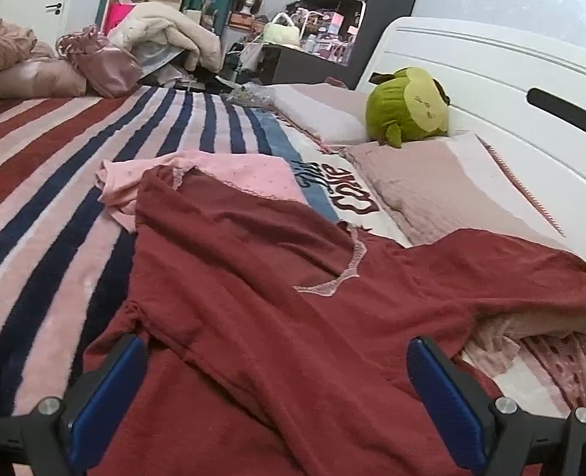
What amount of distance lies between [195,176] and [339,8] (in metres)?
2.119

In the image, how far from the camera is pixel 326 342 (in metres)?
0.242

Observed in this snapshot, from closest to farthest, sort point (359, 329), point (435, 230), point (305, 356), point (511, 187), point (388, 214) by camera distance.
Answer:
point (305, 356) → point (359, 329) → point (435, 230) → point (388, 214) → point (511, 187)

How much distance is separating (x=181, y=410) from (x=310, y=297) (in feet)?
0.532

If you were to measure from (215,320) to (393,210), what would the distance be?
44.7 cm

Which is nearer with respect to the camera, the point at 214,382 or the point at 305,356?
the point at 214,382

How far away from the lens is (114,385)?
0.078m

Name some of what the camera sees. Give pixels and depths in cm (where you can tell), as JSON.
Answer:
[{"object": "striped bed", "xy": [33, 186], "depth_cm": 31.5}, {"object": "headboard", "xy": [543, 102]}]

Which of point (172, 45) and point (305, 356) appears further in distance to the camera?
point (172, 45)

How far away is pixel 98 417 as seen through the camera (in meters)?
0.065

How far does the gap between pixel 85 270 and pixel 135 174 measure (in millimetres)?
144

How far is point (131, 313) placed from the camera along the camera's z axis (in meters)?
0.198

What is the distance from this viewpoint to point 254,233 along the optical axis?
0.360 meters

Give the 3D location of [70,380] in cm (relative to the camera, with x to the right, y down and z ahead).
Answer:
(-14.1, 9.1, 15.5)

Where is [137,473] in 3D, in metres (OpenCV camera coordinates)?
(-0.079, 0.123, 0.120)

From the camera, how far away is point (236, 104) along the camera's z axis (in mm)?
1099

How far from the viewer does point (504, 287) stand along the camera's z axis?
302mm

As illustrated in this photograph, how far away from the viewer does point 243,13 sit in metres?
2.370
